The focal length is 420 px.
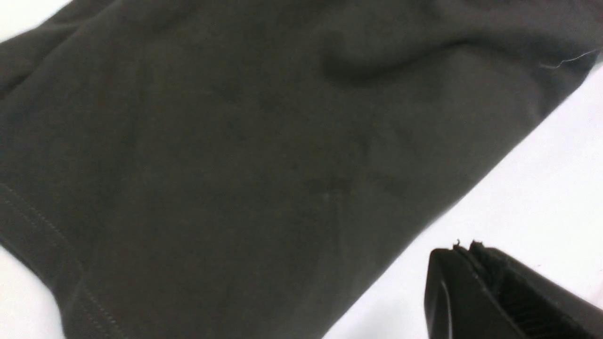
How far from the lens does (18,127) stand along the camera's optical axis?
0.245 meters

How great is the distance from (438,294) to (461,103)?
0.565ft

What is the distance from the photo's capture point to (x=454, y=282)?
0.322ft

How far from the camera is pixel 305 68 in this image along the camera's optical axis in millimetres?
256

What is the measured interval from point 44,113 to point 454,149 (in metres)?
0.238

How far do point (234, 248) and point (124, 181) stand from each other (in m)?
0.074

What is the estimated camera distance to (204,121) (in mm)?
250

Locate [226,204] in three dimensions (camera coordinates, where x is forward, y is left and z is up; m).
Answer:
(0.245, 0.044, -0.017)

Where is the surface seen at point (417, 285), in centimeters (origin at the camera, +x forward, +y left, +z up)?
(24.4, -6.5, -6.3)

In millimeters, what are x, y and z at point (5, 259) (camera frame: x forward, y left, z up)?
(238, 166, -47)

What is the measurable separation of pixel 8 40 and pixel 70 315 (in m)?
0.165

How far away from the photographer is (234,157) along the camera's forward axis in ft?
0.818

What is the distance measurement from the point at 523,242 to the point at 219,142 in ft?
0.610

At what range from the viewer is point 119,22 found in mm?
256

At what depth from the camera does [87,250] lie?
0.777 ft

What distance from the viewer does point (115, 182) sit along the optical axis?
24.3 centimetres

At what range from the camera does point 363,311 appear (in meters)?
0.241

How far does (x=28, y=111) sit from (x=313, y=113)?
0.539ft
